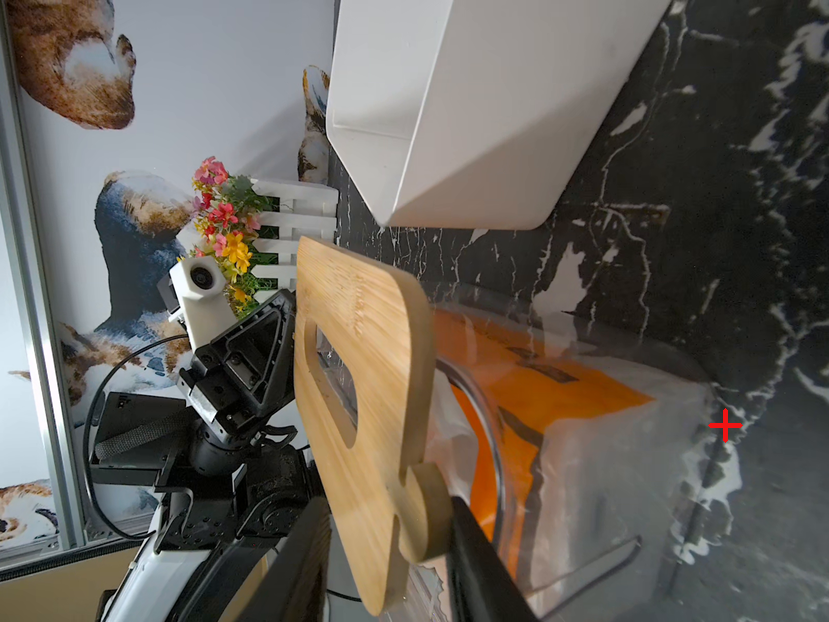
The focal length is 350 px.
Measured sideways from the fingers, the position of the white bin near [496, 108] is 41 mm to the right.
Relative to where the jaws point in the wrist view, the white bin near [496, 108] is 95 mm up.
